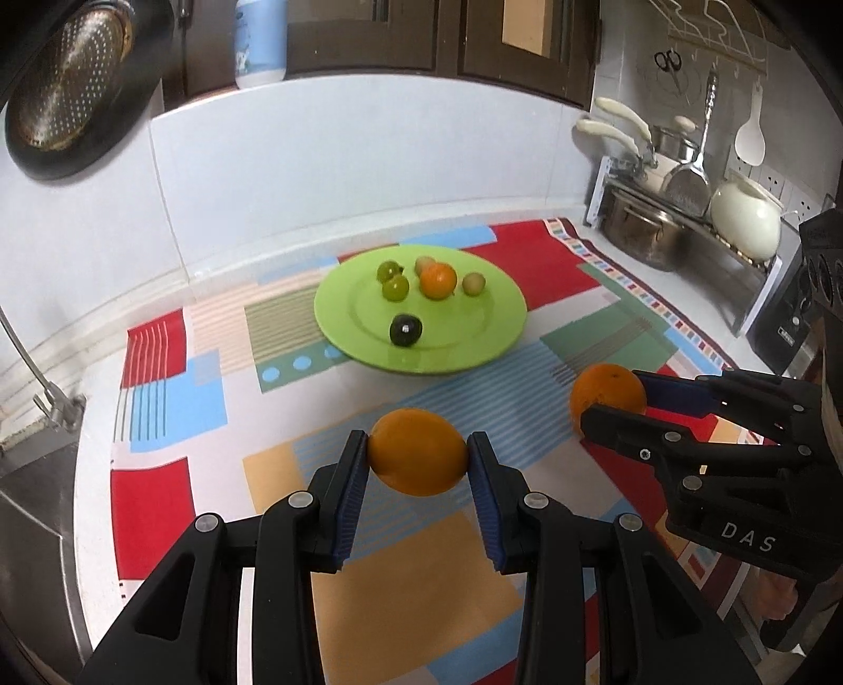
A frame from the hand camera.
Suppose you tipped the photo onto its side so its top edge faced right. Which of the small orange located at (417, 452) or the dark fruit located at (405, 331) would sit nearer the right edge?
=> the dark fruit
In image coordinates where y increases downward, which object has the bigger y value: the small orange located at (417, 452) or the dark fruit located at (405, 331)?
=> the small orange
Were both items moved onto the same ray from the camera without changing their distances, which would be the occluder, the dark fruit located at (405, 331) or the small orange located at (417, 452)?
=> the small orange
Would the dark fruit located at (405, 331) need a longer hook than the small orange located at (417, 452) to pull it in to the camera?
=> yes
